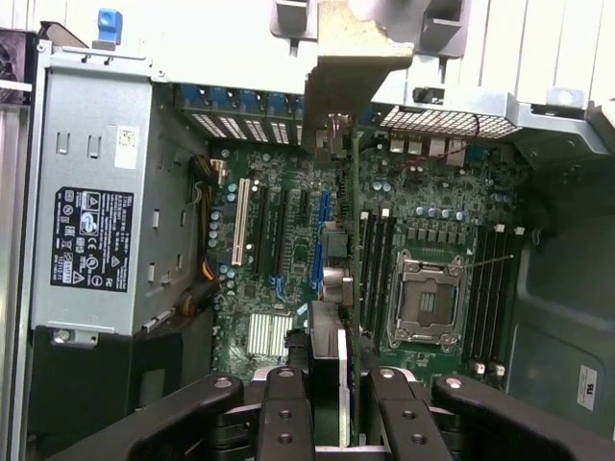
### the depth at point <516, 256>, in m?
Roughly 0.387 metres.

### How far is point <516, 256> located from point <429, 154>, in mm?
I get 144 millimetres.

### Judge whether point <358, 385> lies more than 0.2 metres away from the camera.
No.

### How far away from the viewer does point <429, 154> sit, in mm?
I'd say 357 millimetres.

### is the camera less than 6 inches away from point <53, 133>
No.

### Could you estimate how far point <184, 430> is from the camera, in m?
Around 0.088 metres.

